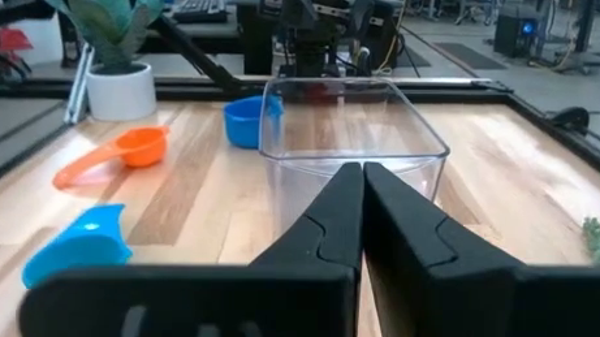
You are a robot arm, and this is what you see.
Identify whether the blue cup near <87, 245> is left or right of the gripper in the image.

left

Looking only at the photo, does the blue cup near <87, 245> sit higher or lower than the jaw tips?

lower

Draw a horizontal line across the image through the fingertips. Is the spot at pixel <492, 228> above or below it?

below

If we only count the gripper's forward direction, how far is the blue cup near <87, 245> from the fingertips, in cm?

17.8

